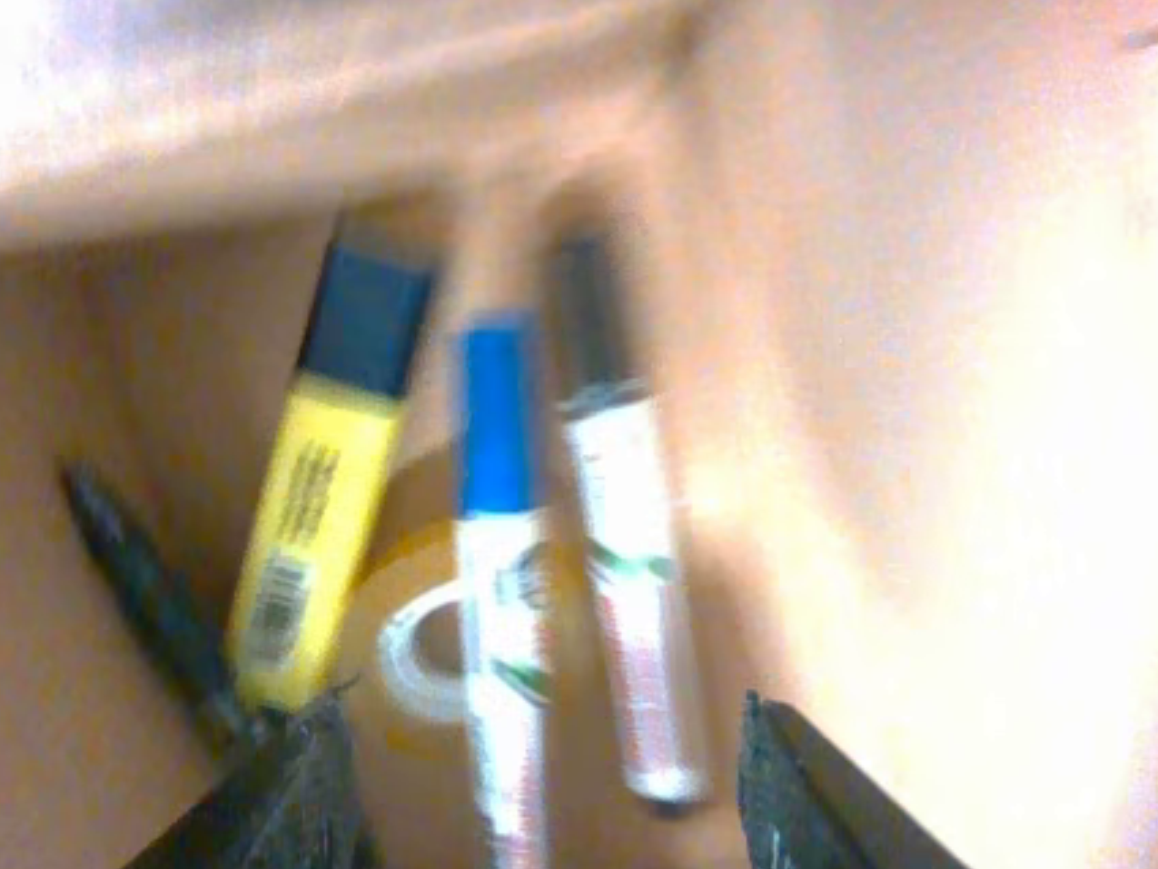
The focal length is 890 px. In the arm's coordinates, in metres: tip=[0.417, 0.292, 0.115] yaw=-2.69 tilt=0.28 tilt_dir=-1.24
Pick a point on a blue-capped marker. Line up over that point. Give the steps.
Blue-capped marker: at (499, 617)
Spot straight below the gripper: (540, 509)
Offset right in the picture ≈ -0.009 m
Offset up in the picture ≈ -0.023 m
Picture right, in the arm's axes = (cos(yaw), sin(yaw)) = (cos(-2.69), sin(-2.69)) = (-0.900, -0.436)
Picture up, in the arm's axes = (-sin(yaw), cos(yaw)) = (0.436, -0.900)
Move = offset right × picture right + offset up × picture up = -0.009 × (-0.900, -0.436) + (-0.023) × (0.436, -0.900) = (-0.002, 0.025) m
Goal = tip + move = (0.417, 0.292) + (-0.002, 0.025) = (0.415, 0.317) m
Length of the move = √((-0.002)² + 0.025²) = 0.025 m
Lined up to begin with (within 0.02 m)? 0.025 ≥ 0.02, so no
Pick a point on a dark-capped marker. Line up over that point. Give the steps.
Dark-capped marker: at (630, 587)
Spot straight below the gripper: (540, 509)
Offset right in the picture ≈ 0.022 m
Offset up in the picture ≈ -0.022 m
Picture right, in the arm's axes = (cos(yaw), sin(yaw)) = (cos(-2.69), sin(-2.69)) = (-0.900, -0.436)
Picture up, in the arm's axes = (-sin(yaw), cos(yaw)) = (0.436, -0.900)
Move = offset right × picture right + offset up × picture up = 0.022 × (-0.900, -0.436) + (-0.022) × (0.436, -0.900) = (-0.029, 0.010) m
Goal = tip + move = (0.417, 0.292) + (-0.029, 0.010) = (0.388, 0.302) m
Length of the move = √((-0.029)² + 0.010²) = 0.031 m
Lined up to begin with (within 0.02 m)? 0.031 ≥ 0.02, so no
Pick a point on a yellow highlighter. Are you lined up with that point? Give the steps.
Yellow highlighter: at (322, 488)
Spot straight below the gripper: (540, 509)
Offset right in the picture ≈ -0.048 m
Offset up in the picture ≈ 0.003 m
Picture right, in the arm's axes = (cos(yaw), sin(yaw)) = (cos(-2.69), sin(-2.69)) = (-0.900, -0.436)
Picture up, in the arm's axes = (-sin(yaw), cos(yaw)) = (0.436, -0.900)
Move = offset right × picture right + offset up × picture up = -0.048 × (-0.900, -0.436) + 0.003 × (0.436, -0.900) = (0.045, 0.018) m
Goal = tip + move = (0.417, 0.292) + (0.045, 0.018) = (0.462, 0.310) m
Length of the move = √(0.045² + 0.018²) = 0.048 m
Lined up (within 0.02 m)? 0.048 ≥ 0.02, so no
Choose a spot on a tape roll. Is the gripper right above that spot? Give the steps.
Tape roll: at (420, 646)
Spot straight below the gripper: (540, 509)
Offset right in the picture ≈ -0.029 m
Offset up in the picture ≈ -0.038 m
Picture right, in the arm's axes = (cos(yaw), sin(yaw)) = (cos(-2.69), sin(-2.69)) = (-0.900, -0.436)
Picture up, in the arm's axes = (-sin(yaw), cos(yaw)) = (0.436, -0.900)
Move = offset right × picture right + offset up × picture up = -0.029 × (-0.900, -0.436) + (-0.038) × (0.436, -0.900) = (0.010, 0.047) m
Goal = tip + move = (0.417, 0.292) + (0.010, 0.047) = (0.427, 0.339) m
Length of the move = √(0.010² + 0.047²) = 0.048 m
Lined up (within 0.02 m)? 0.048 ≥ 0.02, so no
